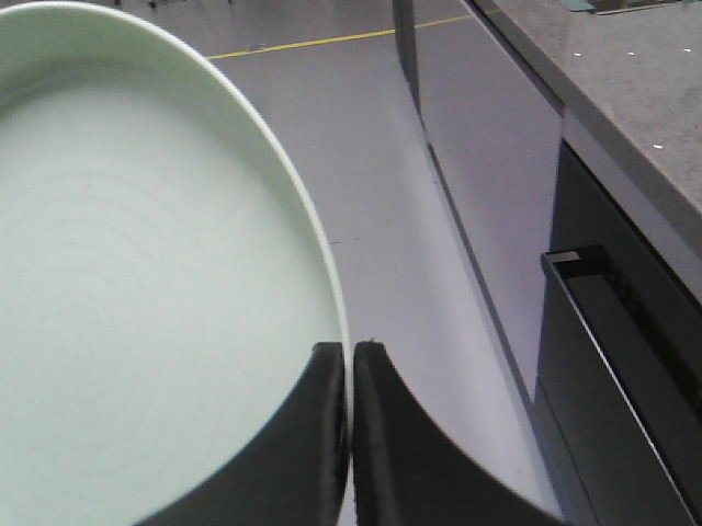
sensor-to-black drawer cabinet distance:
0.659 metres.
